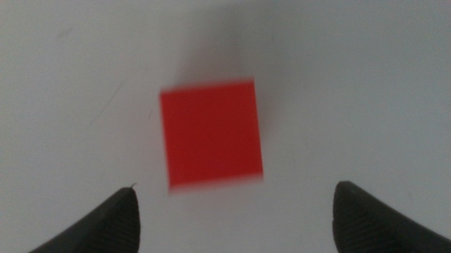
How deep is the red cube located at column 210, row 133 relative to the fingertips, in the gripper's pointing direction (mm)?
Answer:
49 mm
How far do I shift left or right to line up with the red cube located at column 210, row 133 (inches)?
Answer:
0.5 in left
